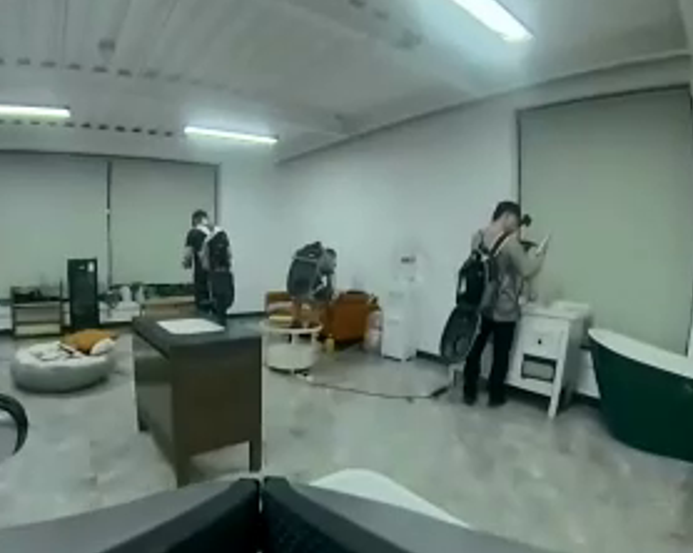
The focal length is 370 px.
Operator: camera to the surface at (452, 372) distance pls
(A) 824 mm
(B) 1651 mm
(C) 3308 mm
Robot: C
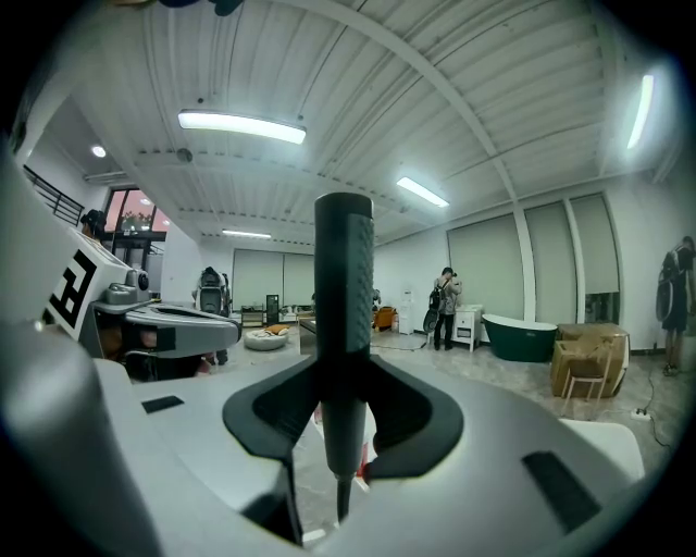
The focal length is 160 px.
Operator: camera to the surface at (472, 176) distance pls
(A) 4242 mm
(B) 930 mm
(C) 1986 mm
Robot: C
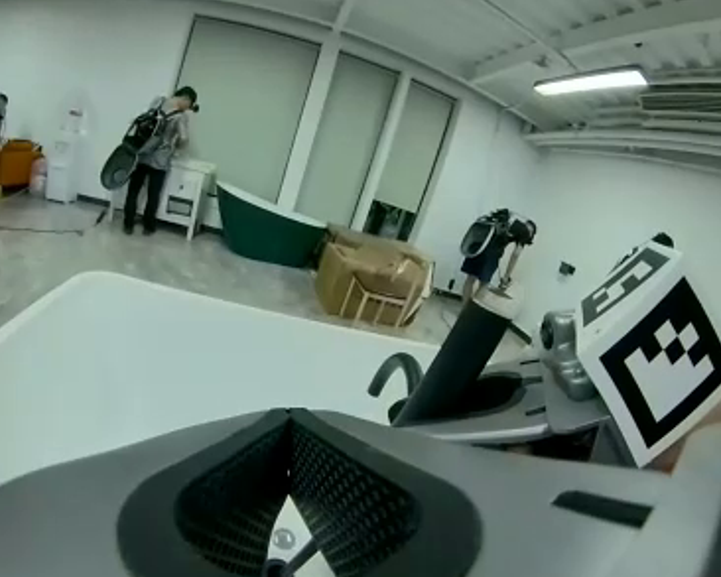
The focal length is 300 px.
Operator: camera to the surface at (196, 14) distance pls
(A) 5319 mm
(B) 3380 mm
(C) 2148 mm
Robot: C
